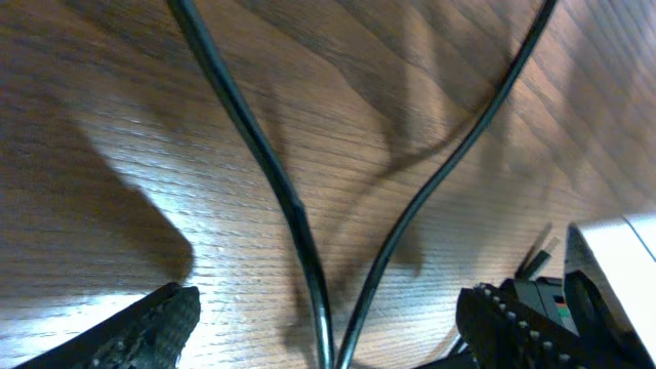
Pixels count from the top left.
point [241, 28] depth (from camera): 8.3 centimeters.
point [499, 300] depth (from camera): 8.3 centimeters.
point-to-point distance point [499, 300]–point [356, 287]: 7.2 centimeters.
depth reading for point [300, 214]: 11.4 centimeters.
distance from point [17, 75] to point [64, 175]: 2.2 centimeters.
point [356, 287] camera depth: 14.5 centimeters.
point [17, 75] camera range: 6.5 centimeters.
